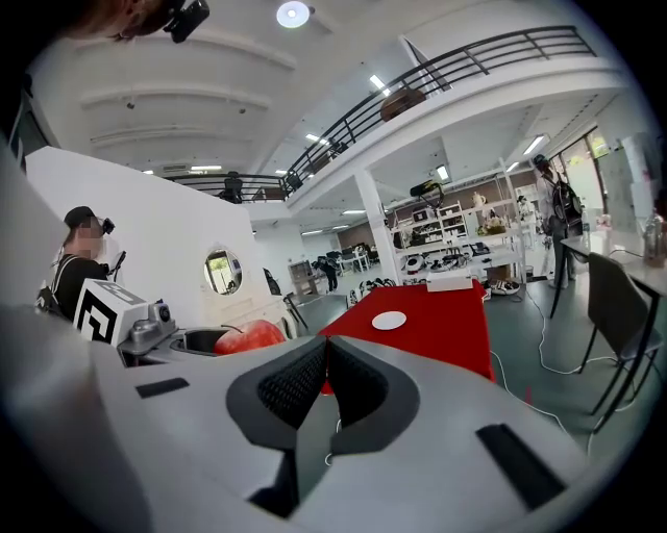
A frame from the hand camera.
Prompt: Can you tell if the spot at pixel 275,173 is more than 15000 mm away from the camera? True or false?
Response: False

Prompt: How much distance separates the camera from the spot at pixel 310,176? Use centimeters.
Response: I'd estimate 410.2 cm.

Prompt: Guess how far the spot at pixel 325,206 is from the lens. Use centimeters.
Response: About 503.2 cm from the camera.

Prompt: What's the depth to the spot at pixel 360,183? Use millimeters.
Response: I'd estimate 2645 mm.

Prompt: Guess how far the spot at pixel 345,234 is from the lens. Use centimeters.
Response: 663.5 cm from the camera.

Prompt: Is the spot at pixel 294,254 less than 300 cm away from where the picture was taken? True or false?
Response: False

